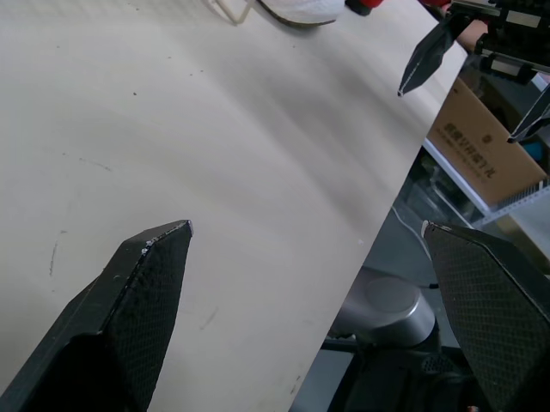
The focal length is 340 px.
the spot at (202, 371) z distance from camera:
118 millimetres
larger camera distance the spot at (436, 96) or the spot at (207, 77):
The spot at (436, 96)
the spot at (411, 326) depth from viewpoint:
382 millimetres
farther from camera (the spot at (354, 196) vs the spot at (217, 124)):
The spot at (354, 196)
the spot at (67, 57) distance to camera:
150 millimetres
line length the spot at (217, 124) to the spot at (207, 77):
34 millimetres
